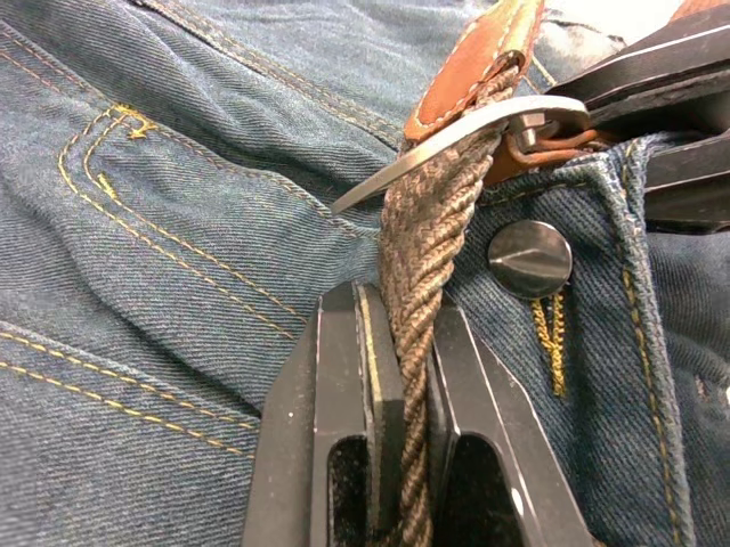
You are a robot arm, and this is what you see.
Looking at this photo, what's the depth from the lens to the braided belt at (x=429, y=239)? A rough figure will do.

70 millimeters

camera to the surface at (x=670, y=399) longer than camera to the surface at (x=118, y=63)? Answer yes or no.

no

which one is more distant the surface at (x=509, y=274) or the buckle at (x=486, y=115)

the surface at (x=509, y=274)

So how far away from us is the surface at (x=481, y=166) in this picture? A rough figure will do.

70 millimeters

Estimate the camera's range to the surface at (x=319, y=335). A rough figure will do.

70 millimeters

